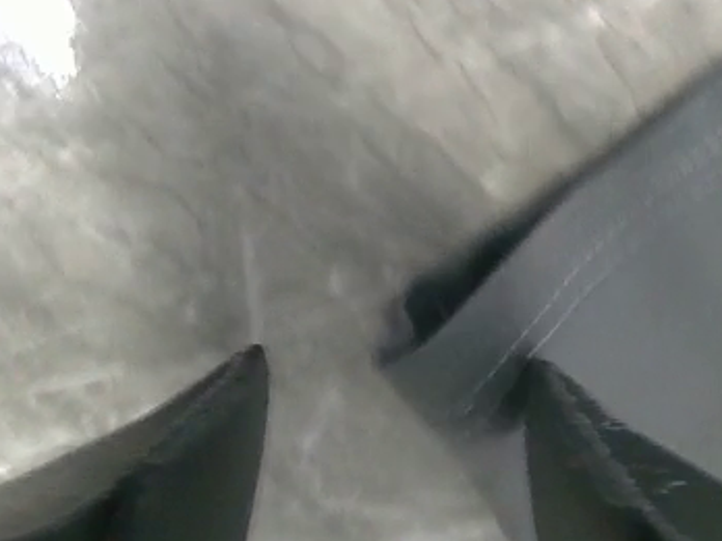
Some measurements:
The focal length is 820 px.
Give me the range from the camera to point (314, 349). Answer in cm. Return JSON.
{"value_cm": 15.7}
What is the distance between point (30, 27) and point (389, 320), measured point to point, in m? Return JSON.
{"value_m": 0.078}
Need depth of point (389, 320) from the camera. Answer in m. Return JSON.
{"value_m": 0.156}
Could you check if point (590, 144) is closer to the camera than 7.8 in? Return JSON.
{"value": true}
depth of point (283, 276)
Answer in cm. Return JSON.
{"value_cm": 14.9}
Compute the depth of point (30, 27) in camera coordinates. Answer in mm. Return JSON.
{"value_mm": 127}
